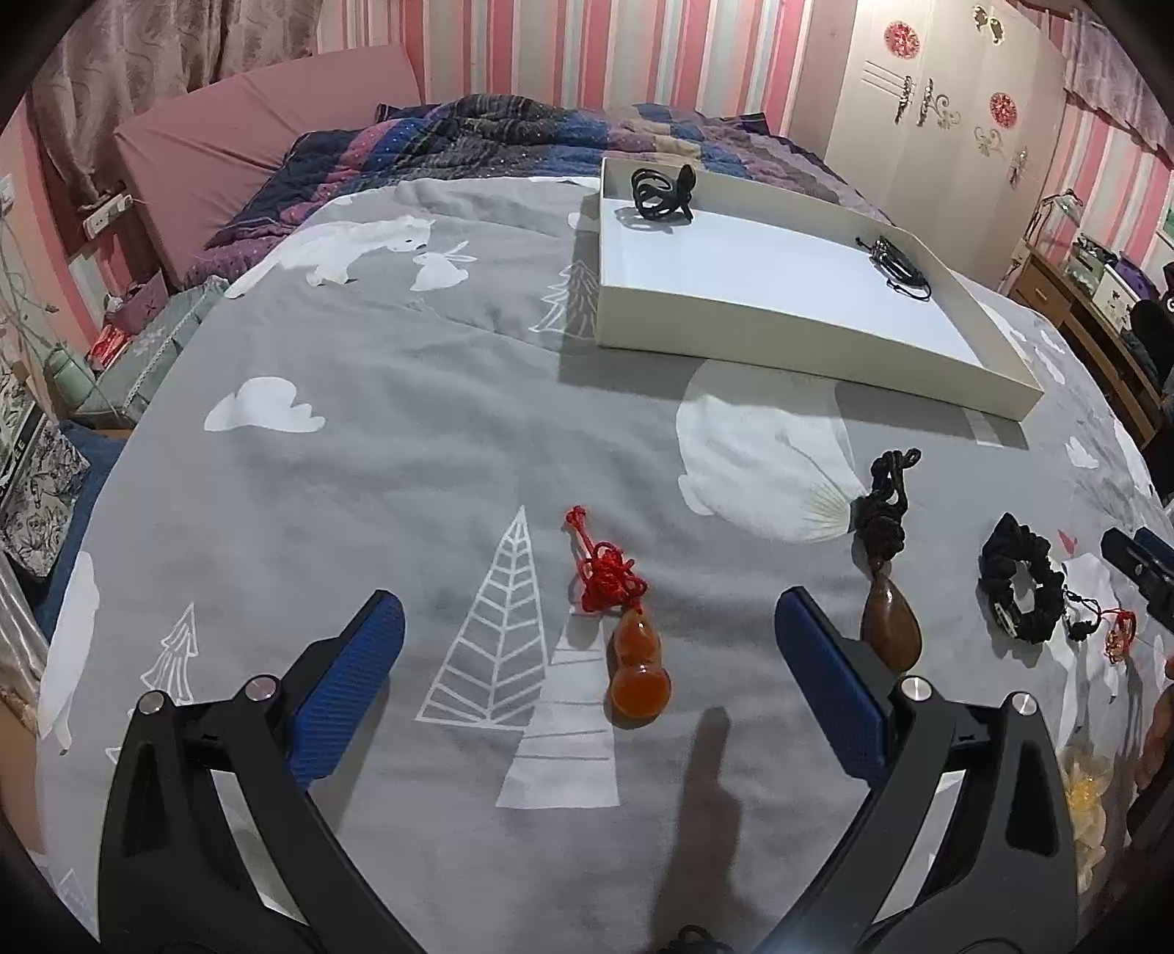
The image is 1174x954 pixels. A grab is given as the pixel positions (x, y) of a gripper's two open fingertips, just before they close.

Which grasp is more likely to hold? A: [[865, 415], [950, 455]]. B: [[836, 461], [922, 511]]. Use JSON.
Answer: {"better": "B", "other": "misses"}

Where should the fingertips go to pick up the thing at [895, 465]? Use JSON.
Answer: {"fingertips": [[843, 487], [914, 525]]}

